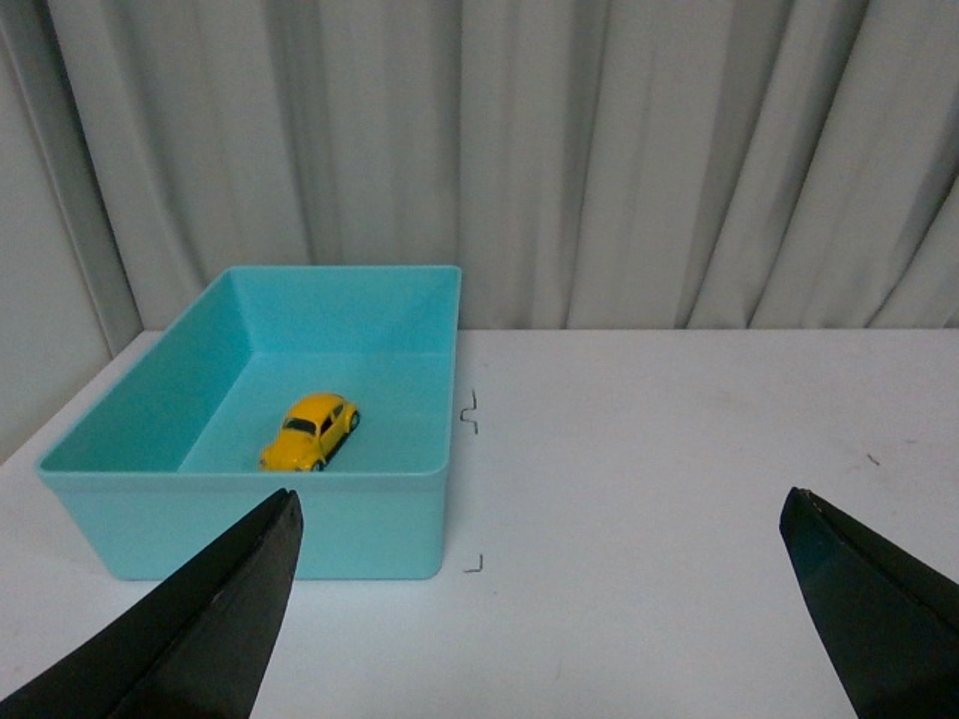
Prompt: Distance of the yellow beetle toy seen at (310, 429) from the lens?
Response: 18.1 inches

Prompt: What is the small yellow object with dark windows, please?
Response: It is a toy car with a rounded, beetle-like shape.

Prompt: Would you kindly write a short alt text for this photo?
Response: A small yellow toy car rests in an open turquoise bin on a white table, with grey curtains behind and dark gripper fingers in front.

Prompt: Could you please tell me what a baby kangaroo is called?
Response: A joey

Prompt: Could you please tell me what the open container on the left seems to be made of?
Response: It seems to be made of smooth plastic.

Prompt: From the jaws, how far left or right is the yellow beetle toy seen at (310, 429)?
Response: left: 5.4 inches

